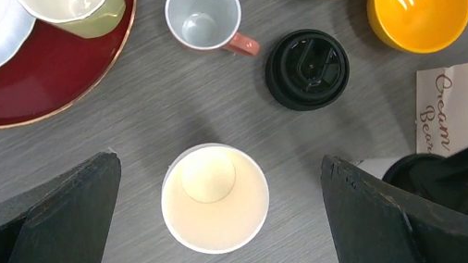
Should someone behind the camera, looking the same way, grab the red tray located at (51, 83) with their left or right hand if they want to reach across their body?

Right

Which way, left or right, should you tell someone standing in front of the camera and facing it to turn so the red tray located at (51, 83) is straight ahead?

Right

